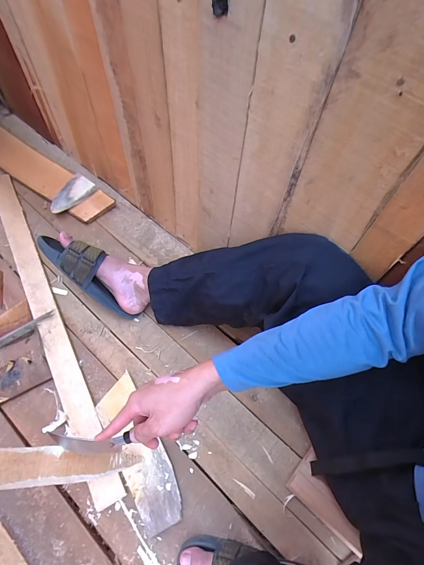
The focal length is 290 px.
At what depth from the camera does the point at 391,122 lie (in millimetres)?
316

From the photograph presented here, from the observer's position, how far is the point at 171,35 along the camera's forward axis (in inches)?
18.89

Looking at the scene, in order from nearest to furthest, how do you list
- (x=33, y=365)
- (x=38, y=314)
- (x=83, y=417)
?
1. (x=83, y=417)
2. (x=33, y=365)
3. (x=38, y=314)

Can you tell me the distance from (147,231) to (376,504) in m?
0.784

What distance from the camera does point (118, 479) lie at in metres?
0.486

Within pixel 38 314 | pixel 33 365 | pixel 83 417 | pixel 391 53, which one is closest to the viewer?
pixel 391 53

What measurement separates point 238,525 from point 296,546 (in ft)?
0.354

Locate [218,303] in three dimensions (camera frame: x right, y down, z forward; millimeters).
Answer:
(12, 44, 526)

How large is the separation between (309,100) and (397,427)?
0.442 metres

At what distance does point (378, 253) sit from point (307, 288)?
111 millimetres

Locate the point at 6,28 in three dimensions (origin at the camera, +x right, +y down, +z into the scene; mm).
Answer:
(-549, -667, 854)

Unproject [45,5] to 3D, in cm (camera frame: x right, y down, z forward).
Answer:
(-34.7, -56.8, 67.2)

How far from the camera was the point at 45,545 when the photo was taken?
0.439 m

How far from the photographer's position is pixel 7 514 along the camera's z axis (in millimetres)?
461

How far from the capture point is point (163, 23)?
0.483m

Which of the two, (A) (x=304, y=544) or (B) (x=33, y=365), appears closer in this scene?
(A) (x=304, y=544)

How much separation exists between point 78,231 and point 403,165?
796 mm

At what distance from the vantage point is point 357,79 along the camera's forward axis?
1.054ft

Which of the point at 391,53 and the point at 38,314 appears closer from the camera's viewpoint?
the point at 391,53

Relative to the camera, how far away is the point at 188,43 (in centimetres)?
46.0

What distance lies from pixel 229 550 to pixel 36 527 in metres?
0.337

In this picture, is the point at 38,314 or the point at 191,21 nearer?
the point at 191,21

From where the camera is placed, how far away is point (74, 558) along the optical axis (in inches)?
16.95
